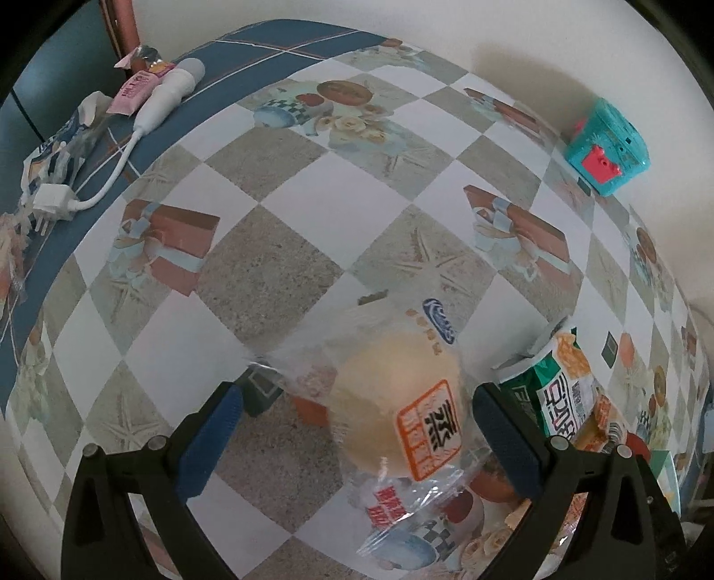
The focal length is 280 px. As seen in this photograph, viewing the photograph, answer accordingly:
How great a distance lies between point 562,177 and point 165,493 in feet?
1.09

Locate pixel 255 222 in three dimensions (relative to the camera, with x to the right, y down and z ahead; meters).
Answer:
(-0.057, -0.048, 0.142)

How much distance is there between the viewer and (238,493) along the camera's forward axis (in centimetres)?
10.2

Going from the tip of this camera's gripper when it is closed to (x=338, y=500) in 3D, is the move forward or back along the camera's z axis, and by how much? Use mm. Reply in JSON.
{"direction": "back", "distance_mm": 24}

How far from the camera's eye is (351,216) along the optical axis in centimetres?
14.8

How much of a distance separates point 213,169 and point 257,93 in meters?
0.10

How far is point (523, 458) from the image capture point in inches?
2.48

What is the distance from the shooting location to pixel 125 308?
0.395 ft

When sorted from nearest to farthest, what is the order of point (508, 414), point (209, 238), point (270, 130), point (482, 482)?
point (508, 414), point (482, 482), point (209, 238), point (270, 130)

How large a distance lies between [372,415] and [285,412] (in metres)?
0.05

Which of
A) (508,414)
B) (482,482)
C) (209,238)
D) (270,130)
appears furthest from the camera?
(270,130)

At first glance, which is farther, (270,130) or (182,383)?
(270,130)

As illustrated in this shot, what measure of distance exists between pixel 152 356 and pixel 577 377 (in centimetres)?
22.4

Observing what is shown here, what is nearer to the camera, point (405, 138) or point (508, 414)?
point (508, 414)

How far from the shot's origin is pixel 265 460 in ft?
0.36

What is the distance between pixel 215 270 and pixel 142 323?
5.5cm

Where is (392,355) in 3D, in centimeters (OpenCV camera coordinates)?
(1.2, 1.5, 8.5)

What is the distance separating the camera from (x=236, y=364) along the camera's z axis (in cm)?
12.1

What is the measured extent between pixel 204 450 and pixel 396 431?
0.06m

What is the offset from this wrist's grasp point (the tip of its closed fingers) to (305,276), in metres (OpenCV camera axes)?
(-0.025, -0.050, 0.005)

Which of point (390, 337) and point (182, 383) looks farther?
point (182, 383)

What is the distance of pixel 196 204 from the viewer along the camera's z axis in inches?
5.62

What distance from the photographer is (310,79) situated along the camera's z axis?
0.625 feet

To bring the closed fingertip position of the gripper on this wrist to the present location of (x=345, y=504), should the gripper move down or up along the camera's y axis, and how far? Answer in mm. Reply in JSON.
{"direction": "down", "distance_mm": 60}

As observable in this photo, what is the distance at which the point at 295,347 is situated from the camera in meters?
0.13

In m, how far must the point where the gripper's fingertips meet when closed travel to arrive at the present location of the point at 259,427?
0.05

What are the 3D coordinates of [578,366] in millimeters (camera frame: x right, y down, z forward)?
(117, 31, 107)
